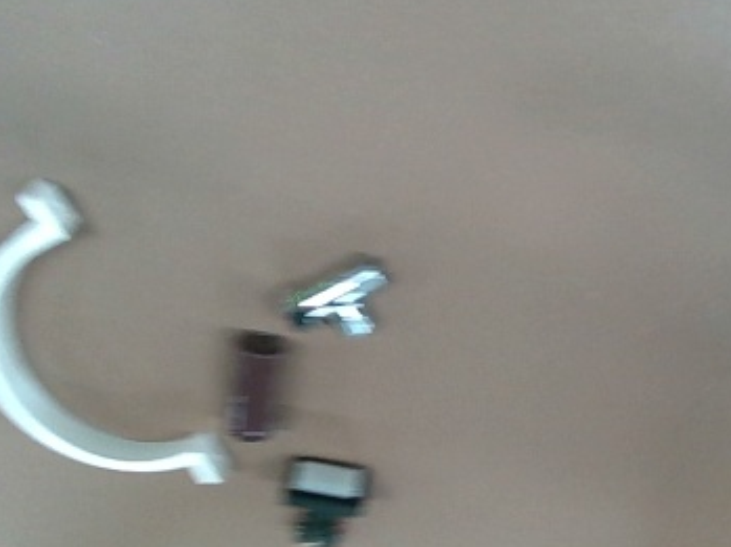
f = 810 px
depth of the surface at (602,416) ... 500 mm
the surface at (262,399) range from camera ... 490 mm
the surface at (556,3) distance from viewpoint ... 417 mm
